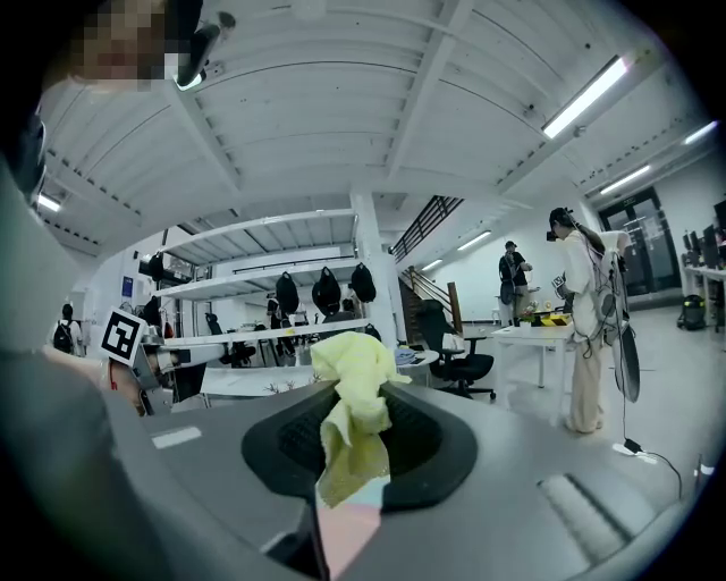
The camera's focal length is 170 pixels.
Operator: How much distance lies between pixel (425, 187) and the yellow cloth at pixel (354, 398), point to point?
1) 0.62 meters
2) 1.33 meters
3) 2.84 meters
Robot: 3
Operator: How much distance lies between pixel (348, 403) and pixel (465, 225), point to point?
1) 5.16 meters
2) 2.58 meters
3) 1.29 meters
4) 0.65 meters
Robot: 1
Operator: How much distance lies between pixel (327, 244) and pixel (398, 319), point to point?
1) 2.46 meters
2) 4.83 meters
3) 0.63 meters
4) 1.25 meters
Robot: 1
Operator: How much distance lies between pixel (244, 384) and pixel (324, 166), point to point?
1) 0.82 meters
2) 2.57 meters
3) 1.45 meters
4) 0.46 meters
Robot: 2
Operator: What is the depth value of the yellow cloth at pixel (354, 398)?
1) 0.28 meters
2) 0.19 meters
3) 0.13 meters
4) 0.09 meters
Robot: 4
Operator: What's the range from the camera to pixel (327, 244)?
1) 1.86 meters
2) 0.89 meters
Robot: 1
